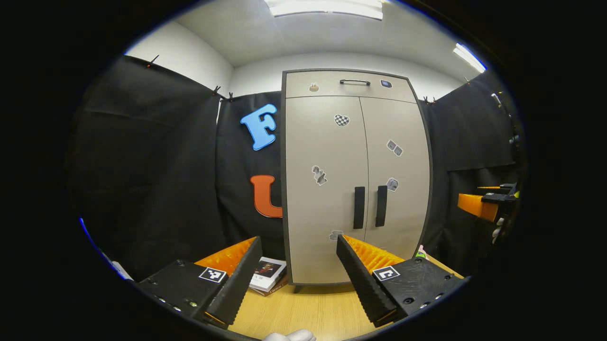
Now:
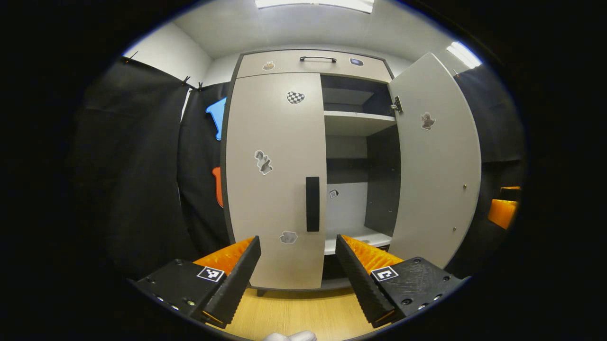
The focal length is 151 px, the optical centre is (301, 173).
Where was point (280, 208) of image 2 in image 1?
[332, 212]
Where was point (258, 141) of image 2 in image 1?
[313, 158]
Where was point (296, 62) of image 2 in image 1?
[337, 85]
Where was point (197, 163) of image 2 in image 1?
[235, 171]
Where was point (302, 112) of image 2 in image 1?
[349, 134]
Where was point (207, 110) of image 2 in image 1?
[242, 120]
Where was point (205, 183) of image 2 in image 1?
[242, 190]
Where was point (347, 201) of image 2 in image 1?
hidden
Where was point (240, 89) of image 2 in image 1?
[291, 110]
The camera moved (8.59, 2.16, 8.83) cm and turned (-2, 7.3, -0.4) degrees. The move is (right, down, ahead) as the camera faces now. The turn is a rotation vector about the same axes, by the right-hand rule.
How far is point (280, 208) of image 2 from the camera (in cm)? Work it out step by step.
Same point in image 1: (332, 212)
Lens distortion: too large to triangulate
Estimated depth ≈ 35.3 cm
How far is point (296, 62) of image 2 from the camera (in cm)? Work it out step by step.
Same point in image 1: (337, 85)
Lens distortion: too large to triangulate
Estimated depth ≈ 33.9 cm
